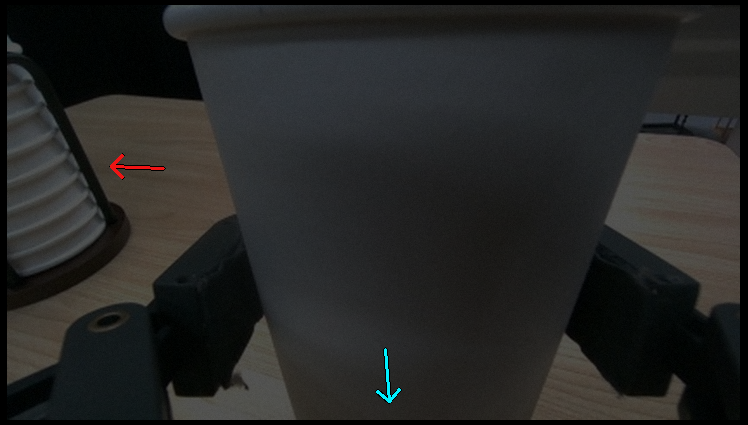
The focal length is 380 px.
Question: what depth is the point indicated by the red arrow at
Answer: About 14.8 in.

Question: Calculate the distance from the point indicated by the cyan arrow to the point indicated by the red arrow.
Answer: About 16.3 in.

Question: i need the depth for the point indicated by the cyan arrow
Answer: About 2.6 in.

